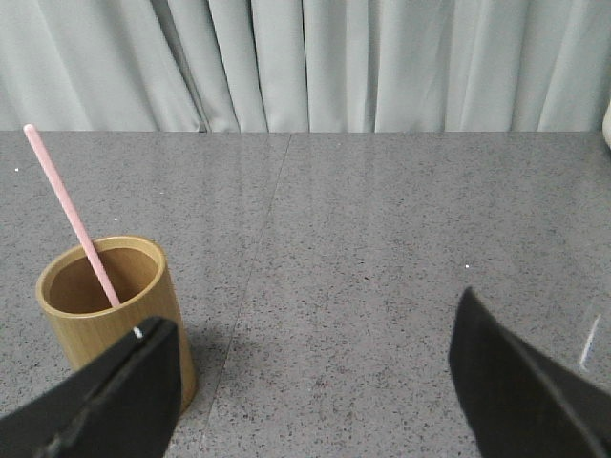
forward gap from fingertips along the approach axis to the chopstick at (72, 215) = 20.6 centimeters
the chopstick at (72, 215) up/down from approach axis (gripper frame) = down: 4.1 centimeters
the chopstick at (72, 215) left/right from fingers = left: 16.3 centimeters
